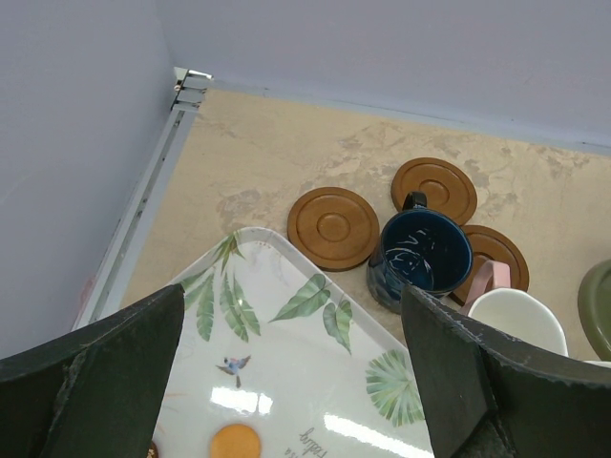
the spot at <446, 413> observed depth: 10 centimeters
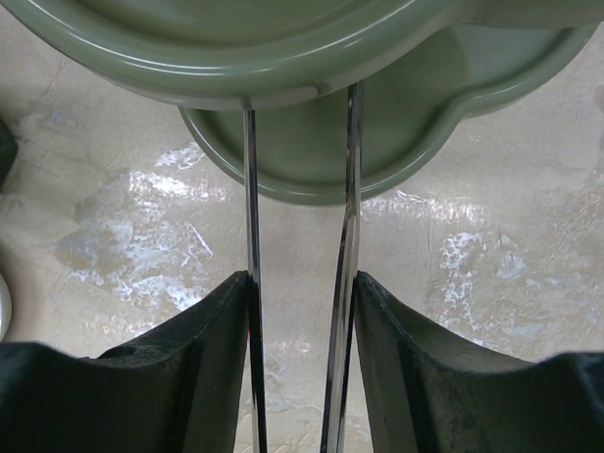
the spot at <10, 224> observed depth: 23 centimeters
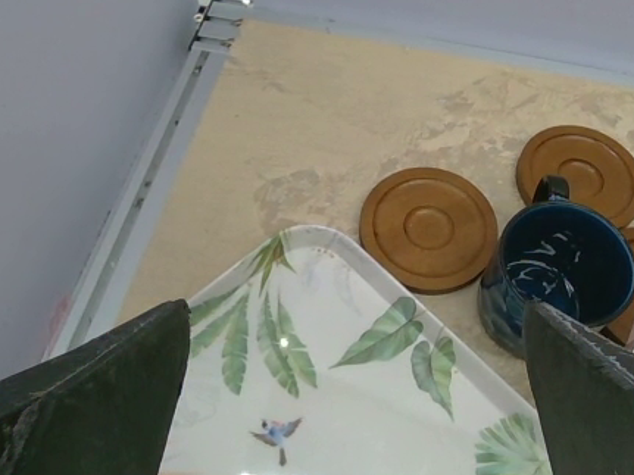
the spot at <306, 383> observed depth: 40 centimeters
